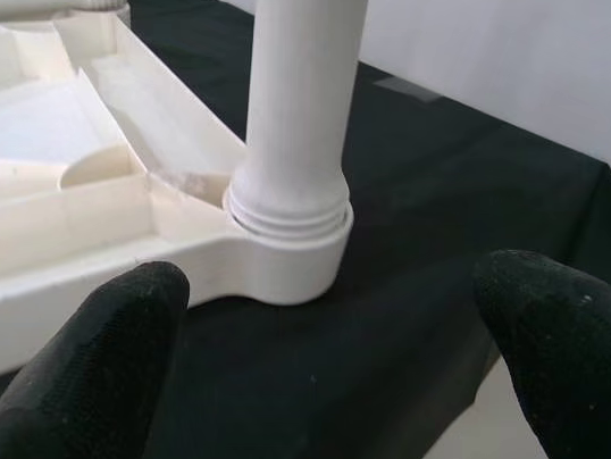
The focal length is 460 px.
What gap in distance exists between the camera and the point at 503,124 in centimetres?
38.9

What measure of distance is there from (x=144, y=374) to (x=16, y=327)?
0.097m

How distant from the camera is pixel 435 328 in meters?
0.203

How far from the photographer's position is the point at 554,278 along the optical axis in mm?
79

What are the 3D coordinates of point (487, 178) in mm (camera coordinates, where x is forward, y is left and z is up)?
(316, -123, 34)

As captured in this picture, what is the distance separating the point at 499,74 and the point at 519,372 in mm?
360

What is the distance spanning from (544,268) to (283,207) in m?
0.102

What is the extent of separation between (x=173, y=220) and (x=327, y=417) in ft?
0.326

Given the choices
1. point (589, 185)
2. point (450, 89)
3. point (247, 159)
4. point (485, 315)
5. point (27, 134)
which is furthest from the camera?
point (450, 89)

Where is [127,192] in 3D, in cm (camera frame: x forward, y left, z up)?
(19.1, 7.3, 1.5)

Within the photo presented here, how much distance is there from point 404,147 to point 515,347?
0.271 metres

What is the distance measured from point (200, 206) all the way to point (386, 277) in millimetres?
94

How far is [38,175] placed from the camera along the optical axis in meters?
0.193

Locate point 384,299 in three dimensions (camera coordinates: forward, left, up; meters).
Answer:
(0.211, -0.036, -0.031)

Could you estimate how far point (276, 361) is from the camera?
178 millimetres

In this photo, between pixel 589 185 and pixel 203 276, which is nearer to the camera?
pixel 203 276

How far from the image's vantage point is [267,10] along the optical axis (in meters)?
0.141

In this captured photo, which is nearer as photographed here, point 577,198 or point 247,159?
point 247,159

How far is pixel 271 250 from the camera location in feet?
0.575

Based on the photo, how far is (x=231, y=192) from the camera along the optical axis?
181mm

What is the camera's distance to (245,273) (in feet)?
0.606

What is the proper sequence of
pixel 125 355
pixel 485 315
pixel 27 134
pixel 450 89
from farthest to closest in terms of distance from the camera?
pixel 450 89 > pixel 27 134 > pixel 485 315 > pixel 125 355

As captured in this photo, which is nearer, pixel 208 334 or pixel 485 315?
pixel 485 315
